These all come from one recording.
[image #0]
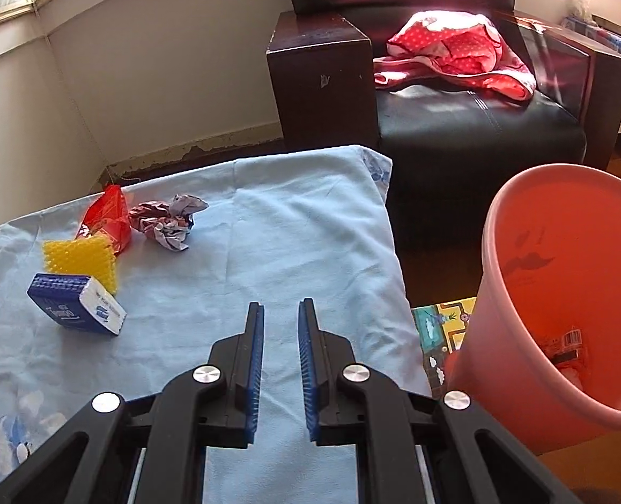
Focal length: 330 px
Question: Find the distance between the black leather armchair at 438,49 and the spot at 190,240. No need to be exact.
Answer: 777 millimeters

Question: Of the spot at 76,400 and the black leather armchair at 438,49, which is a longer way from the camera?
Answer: the black leather armchair at 438,49

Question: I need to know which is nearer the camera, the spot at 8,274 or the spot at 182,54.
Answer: the spot at 8,274

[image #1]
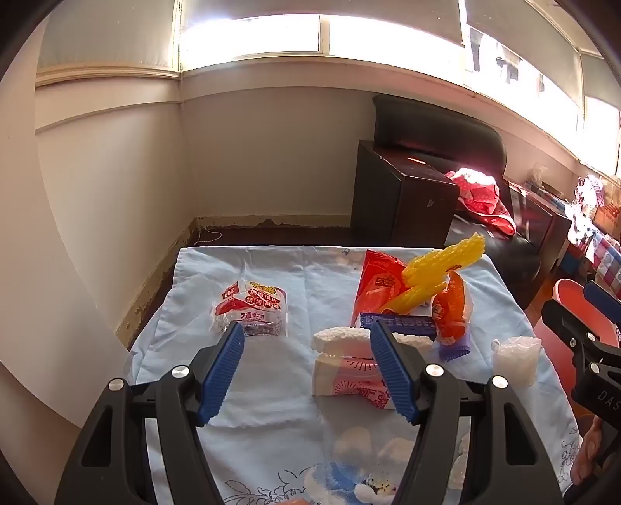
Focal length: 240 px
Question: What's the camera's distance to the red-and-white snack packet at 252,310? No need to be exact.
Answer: 230 millimeters

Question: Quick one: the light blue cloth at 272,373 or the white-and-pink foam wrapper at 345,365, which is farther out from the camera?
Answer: the light blue cloth

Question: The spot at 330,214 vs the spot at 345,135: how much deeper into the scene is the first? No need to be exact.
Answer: 301 millimeters

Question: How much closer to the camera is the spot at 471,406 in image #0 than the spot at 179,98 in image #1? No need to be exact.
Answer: 825 millimeters

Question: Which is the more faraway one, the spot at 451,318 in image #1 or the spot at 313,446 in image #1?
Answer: the spot at 451,318 in image #1

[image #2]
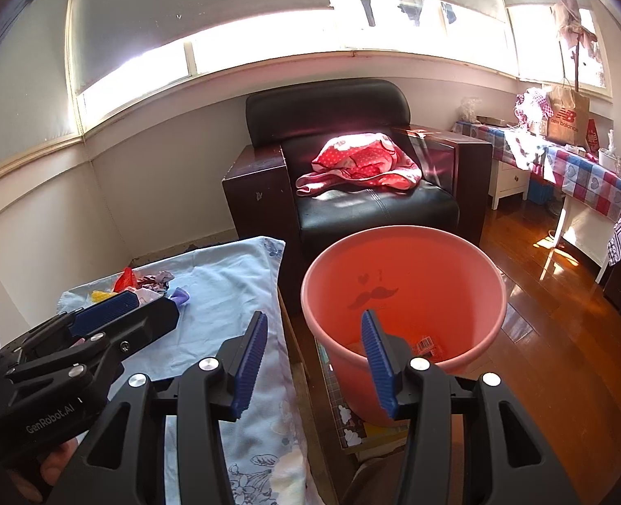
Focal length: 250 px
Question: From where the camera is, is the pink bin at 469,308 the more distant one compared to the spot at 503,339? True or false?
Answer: false

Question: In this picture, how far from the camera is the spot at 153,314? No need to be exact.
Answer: 107 millimeters

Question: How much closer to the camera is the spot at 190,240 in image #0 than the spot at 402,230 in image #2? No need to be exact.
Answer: 44 millimeters

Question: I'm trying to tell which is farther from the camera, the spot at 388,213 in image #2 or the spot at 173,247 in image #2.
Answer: the spot at 173,247 in image #2

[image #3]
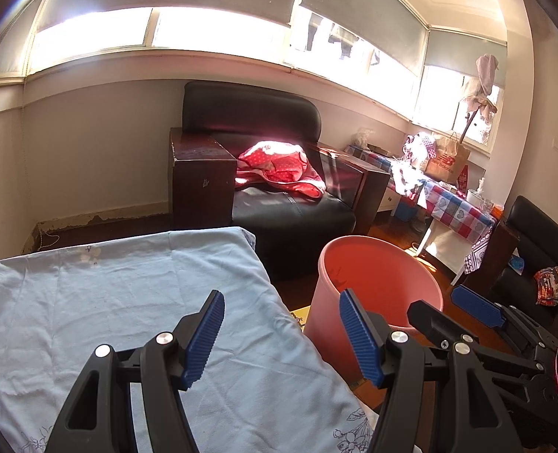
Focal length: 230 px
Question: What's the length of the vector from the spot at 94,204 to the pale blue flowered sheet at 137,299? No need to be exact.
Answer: 1231 millimeters

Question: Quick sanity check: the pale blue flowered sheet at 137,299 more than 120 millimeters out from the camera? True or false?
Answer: true

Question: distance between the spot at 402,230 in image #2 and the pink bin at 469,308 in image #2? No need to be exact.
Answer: 142 millimeters

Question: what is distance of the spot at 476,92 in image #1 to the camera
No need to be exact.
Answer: 818 millimeters

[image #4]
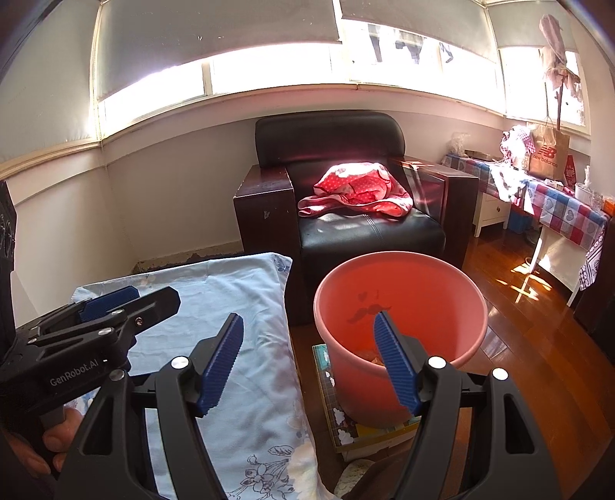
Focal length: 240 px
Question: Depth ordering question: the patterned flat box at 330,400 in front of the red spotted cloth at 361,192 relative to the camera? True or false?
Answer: true

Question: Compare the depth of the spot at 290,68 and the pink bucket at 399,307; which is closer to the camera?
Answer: the pink bucket at 399,307

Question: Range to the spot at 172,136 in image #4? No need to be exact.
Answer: 1048 millimeters

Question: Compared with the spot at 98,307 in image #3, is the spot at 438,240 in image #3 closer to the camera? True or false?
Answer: false

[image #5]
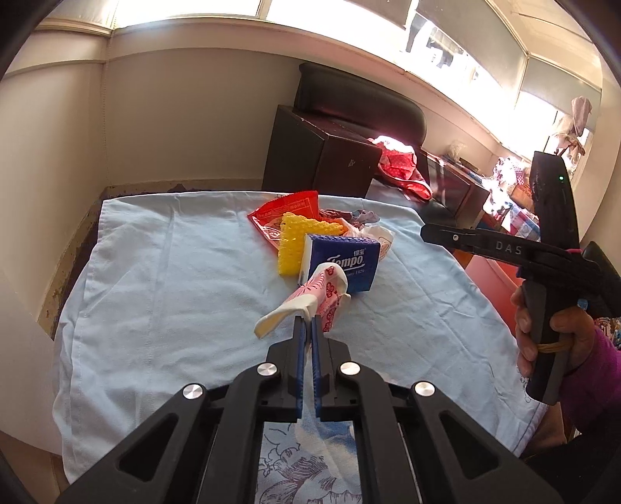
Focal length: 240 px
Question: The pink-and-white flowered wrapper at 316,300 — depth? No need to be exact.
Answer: 141 millimeters

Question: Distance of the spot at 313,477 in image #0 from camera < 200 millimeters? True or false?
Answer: true

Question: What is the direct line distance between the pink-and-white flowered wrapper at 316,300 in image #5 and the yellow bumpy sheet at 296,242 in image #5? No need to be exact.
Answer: 98 millimeters

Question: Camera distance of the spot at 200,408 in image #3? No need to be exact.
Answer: 155 millimeters

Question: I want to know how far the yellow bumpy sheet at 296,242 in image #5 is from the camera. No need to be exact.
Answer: 227 millimeters

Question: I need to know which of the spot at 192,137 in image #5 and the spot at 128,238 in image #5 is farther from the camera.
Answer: the spot at 192,137 in image #5

